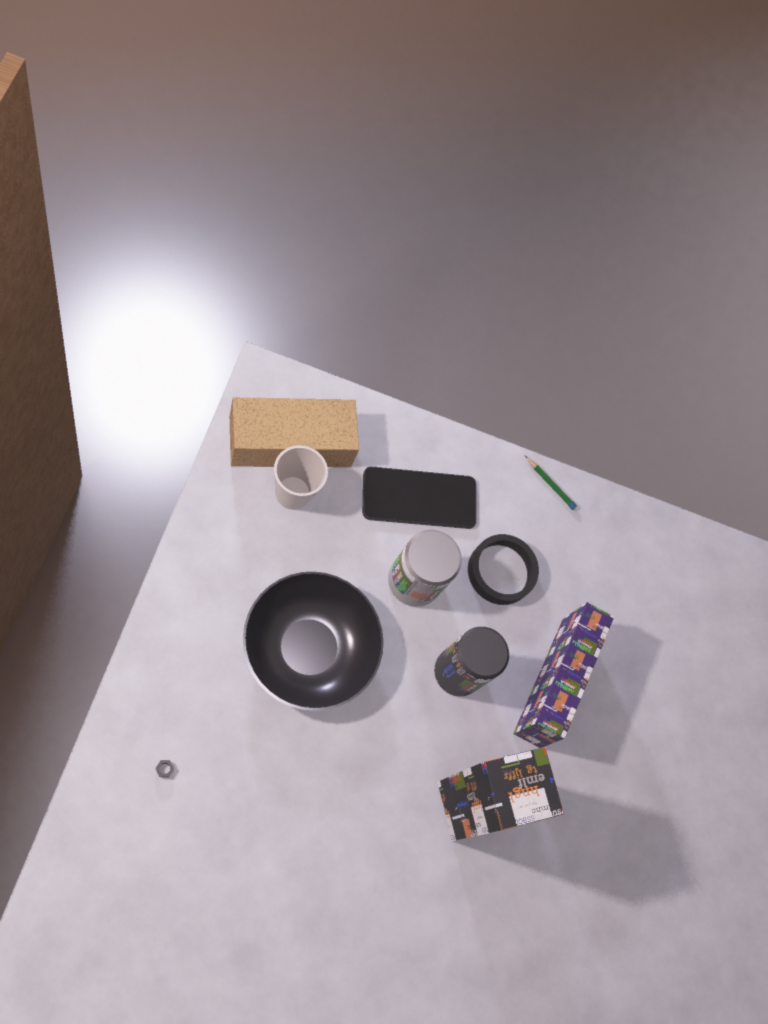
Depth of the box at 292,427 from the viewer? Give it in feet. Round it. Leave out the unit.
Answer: 5
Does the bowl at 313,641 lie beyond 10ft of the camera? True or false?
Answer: false
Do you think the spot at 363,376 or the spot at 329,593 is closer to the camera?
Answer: spot at 329,593
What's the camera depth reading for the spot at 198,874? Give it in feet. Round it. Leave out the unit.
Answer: 4
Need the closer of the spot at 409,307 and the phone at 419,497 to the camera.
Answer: phone at 419,497
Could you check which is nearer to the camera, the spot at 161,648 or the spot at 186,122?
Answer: spot at 161,648
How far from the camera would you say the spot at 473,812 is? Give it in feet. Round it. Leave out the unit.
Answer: 4
